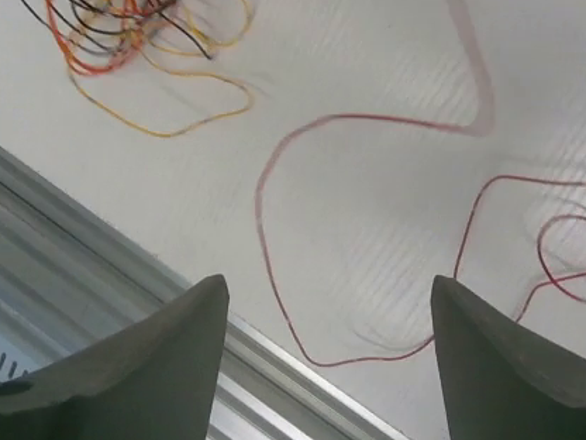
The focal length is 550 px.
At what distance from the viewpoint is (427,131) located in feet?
0.939

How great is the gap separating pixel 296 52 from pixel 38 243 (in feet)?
0.745

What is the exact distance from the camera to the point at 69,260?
15.23 inches

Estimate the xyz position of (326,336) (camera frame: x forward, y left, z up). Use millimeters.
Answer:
(330, -20, -70)

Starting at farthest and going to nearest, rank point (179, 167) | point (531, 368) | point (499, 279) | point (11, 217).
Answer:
point (11, 217)
point (179, 167)
point (499, 279)
point (531, 368)

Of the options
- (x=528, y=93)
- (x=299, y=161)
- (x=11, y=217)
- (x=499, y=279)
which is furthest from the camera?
(x=11, y=217)

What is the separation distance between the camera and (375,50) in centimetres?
28.8

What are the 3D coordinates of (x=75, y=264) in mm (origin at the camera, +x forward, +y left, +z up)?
(386, 149, -31)

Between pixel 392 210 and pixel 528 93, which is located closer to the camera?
pixel 528 93

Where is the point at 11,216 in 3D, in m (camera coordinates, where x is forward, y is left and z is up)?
(0.397, 0.196, 0.002)

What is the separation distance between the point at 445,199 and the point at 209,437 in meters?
0.227

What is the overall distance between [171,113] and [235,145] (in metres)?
0.046

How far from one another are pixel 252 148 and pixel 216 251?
2.72 inches

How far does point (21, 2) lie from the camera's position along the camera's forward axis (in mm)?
359

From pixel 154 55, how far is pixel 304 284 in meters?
0.163

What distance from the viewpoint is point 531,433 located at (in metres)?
0.070

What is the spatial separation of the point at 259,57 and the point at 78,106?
129mm

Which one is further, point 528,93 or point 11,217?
point 11,217

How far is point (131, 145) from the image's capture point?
35.1cm

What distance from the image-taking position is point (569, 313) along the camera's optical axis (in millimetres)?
278

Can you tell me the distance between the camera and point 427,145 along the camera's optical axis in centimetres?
28.8

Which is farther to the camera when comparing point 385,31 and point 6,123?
point 6,123

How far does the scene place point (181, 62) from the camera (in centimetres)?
32.8
